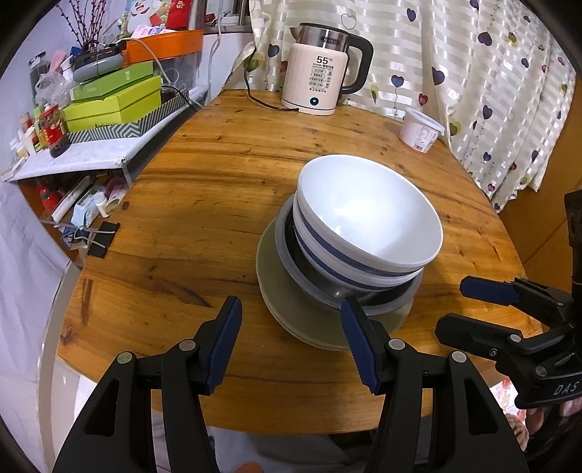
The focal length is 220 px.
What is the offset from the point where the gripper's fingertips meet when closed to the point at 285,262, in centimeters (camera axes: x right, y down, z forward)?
(-0.2, -2.3, 1.8)

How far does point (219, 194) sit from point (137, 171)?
0.904 ft

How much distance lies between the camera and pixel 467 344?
0.275 feet

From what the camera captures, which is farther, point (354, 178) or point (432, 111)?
point (432, 111)

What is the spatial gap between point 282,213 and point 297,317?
81 millimetres

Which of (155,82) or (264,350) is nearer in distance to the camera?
(264,350)

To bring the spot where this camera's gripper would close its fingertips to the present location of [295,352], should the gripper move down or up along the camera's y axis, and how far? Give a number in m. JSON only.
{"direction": "down", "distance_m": 0.055}

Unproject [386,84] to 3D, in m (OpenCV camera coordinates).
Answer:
(0.322, -0.530, 0.553)

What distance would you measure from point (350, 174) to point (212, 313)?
170 mm

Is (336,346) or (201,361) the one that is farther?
(336,346)

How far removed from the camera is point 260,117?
423 mm

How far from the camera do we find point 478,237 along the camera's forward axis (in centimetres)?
30.9

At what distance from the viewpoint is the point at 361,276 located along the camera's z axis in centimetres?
12.4

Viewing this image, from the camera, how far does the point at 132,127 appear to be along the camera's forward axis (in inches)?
12.66

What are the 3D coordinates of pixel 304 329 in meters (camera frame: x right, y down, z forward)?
(0.011, 0.061, 0.151)

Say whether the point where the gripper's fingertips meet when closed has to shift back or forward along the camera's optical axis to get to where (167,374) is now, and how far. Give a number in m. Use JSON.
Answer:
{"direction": "back", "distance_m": 0.074}

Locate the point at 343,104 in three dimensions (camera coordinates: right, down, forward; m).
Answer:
(0.169, -0.438, 0.590)

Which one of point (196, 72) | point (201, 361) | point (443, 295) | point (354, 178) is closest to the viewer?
point (201, 361)

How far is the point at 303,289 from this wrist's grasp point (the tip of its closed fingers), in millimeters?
14

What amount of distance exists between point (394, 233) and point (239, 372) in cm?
17.3

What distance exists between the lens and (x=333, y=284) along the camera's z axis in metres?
0.142

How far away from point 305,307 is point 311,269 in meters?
0.031

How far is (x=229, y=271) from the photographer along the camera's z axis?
20.7 cm

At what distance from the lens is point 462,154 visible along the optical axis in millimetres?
655

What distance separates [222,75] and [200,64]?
94 millimetres

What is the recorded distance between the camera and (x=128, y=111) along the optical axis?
31.4cm

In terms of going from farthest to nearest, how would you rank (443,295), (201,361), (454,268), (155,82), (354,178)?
(155,82) > (454,268) > (443,295) > (354,178) > (201,361)
